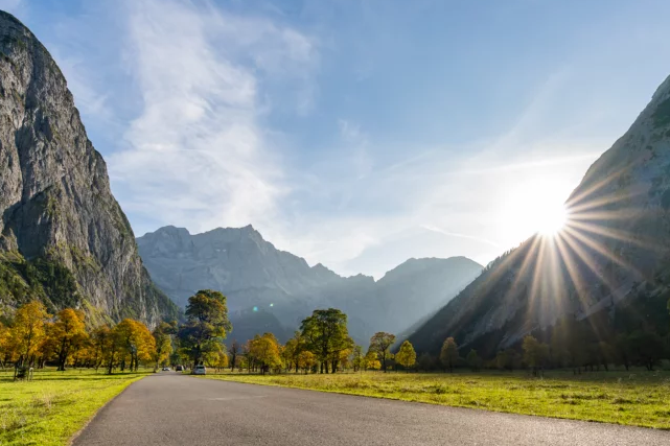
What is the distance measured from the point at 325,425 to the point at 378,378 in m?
44.1

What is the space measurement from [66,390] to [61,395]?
262 inches

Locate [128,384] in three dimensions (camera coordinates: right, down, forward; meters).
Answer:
(-20.73, 16.79, 44.88)

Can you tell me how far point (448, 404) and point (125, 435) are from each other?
13.7 metres

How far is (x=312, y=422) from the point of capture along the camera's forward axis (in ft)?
46.8

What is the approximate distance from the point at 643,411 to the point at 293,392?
21675 millimetres

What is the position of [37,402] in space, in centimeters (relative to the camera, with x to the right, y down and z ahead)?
(-1467, 913, 2224)

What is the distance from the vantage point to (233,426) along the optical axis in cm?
1379

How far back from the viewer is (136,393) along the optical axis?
31.3 metres

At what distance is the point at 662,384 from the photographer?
108 feet

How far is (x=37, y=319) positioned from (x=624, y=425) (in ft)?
251

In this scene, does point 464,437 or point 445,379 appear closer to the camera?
point 464,437

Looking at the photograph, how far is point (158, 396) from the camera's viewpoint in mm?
27338

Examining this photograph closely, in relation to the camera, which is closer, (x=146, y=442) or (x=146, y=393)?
(x=146, y=442)

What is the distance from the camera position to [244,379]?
57.4 meters

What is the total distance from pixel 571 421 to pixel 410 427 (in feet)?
18.8

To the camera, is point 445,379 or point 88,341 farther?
point 88,341

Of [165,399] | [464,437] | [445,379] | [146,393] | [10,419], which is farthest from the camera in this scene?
[445,379]

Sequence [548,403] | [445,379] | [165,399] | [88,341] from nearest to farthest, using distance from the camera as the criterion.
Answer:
[548,403]
[165,399]
[445,379]
[88,341]

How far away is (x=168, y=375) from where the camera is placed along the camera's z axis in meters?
77.7

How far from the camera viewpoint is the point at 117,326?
3165 inches

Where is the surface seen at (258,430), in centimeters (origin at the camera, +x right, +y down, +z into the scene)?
(-224, 630, 1278)

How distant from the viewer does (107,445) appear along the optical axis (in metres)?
11.4
